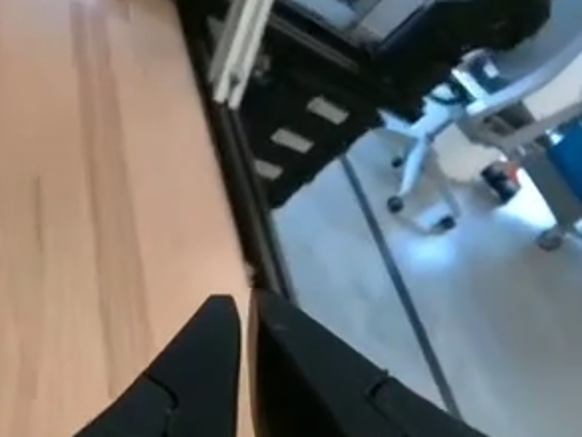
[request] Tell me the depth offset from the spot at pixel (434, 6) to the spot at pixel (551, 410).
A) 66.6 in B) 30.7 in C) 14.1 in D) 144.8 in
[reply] A)
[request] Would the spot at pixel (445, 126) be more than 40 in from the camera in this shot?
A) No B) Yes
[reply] B)
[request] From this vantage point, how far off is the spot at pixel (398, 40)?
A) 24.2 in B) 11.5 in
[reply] A)
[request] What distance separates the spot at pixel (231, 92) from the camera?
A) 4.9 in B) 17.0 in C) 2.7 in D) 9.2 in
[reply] B)
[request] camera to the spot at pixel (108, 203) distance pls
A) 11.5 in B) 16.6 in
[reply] A)
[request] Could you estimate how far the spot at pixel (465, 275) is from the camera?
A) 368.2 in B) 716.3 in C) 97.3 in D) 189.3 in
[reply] C)
